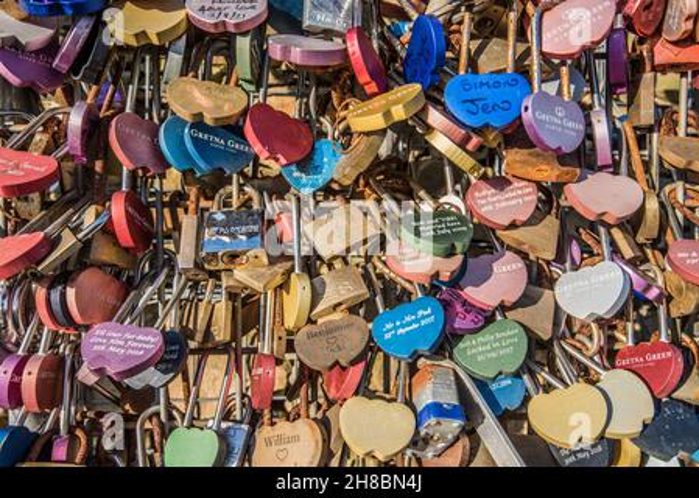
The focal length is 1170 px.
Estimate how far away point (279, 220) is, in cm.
72.9
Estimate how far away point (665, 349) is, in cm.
71.6
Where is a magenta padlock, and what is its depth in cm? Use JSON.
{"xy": [617, 59], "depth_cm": 75.5}
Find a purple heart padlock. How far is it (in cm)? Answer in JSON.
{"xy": [550, 109], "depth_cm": 70.8}
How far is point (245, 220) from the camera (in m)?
0.719
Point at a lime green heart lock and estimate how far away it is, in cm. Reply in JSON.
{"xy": [200, 438], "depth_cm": 70.2}
